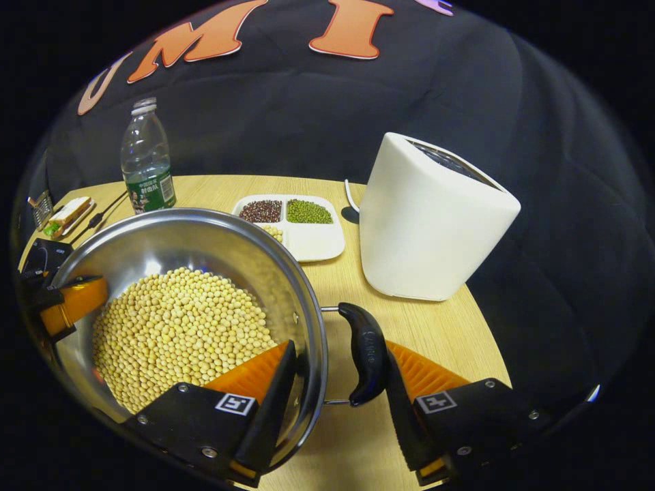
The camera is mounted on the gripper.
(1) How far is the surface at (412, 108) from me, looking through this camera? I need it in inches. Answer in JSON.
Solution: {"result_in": 16.1}
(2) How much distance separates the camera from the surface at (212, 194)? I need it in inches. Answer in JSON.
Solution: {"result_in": 14.5}
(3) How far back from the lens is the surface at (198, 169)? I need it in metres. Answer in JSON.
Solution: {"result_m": 0.481}
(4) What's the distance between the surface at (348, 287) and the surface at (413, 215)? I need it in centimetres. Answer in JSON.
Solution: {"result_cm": 11.7}
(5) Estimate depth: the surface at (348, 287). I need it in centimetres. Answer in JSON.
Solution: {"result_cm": 23.6}
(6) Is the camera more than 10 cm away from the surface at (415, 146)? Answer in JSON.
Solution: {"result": true}
